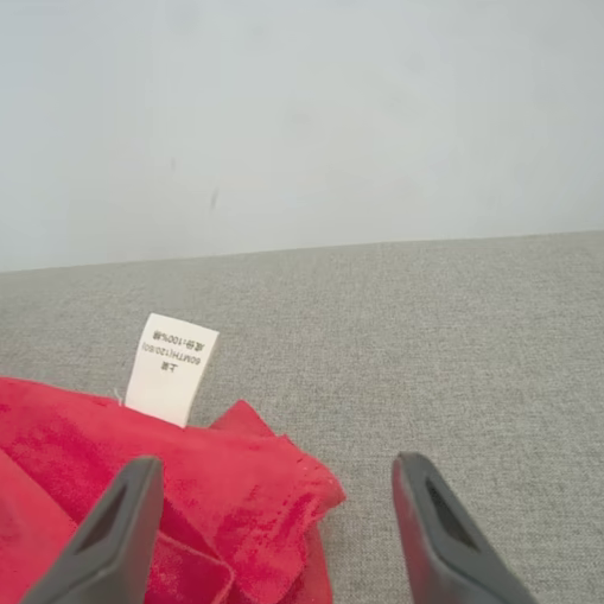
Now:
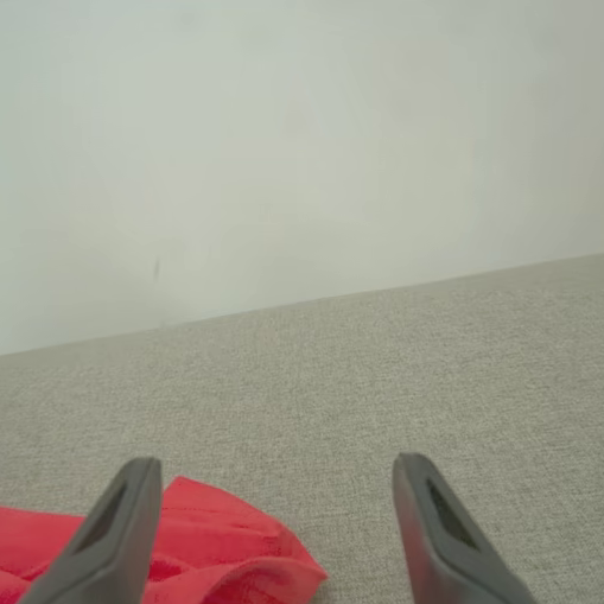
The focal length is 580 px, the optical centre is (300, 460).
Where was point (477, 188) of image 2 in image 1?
[562, 144]
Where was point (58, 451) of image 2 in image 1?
[108, 364]
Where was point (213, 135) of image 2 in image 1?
[291, 59]
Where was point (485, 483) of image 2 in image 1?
[551, 442]
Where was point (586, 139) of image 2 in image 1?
out of view
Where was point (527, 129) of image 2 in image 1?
out of view
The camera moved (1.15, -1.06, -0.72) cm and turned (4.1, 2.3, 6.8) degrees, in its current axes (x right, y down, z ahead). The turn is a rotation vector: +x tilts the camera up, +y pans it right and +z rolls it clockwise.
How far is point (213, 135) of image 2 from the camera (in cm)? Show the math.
In image 1: (291, 59)
Lens distortion: too large to triangulate
Estimated depth ≈ 49.7 cm
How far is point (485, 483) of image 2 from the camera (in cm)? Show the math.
In image 1: (551, 442)
Lens distortion: small
Corrected for the turn = (551, 442) rotated by (-4.1, -2.3, -6.8) degrees = (522, 456)
Disparity in x = 522 - 485 = 37 px
Pixels from centre = 522 - 300 = 222 px
Depth = (focal length × move right - pixels from centre × move ahead) / disparity = (580 × 1.15 - 222 × (-0.72)) / 37 = (667 - (-159.84)) / 37 = 826.84 / 37 = 22.3 cm
